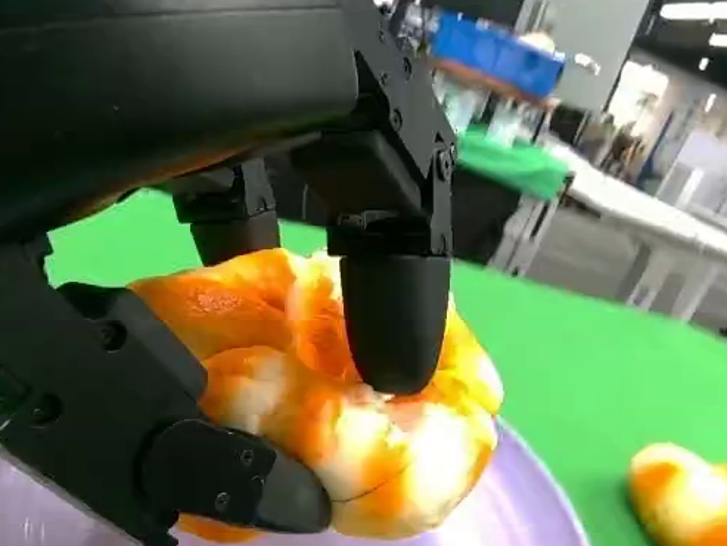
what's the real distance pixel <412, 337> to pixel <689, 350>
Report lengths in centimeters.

50.2 centimeters

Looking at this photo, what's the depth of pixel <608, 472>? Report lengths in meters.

0.285 meters

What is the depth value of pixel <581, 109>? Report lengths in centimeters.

115.8 centimeters

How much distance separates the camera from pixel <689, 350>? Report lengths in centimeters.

53.1 centimeters

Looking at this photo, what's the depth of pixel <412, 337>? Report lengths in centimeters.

12.5 centimeters

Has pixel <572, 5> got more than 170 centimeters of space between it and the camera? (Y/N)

N

